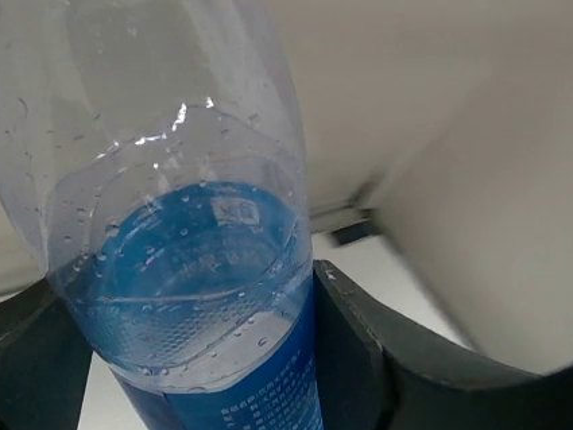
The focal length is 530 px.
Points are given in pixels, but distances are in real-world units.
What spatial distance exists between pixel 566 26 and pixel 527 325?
449 mm

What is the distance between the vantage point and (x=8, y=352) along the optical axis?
0.265ft

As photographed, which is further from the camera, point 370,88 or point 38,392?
point 370,88

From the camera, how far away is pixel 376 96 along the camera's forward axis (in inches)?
27.22

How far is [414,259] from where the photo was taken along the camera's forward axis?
3.295ft

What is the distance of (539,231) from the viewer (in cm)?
84.1

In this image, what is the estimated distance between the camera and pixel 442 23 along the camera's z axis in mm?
640

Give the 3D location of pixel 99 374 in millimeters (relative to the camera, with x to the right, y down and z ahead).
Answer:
(-201, 171, 550)

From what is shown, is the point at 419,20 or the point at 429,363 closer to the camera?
the point at 429,363

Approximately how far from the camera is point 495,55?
798 millimetres

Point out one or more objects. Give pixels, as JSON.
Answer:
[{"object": "blue-labelled bottle", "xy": [205, 328]}]

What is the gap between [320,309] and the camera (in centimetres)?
12.9

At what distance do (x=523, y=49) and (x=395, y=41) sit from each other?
288 mm

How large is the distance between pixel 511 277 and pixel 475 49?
366mm

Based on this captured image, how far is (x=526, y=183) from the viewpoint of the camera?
83.9 cm

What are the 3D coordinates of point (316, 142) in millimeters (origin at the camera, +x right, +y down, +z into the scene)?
(37, -95, 697)

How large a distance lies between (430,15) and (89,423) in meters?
0.572
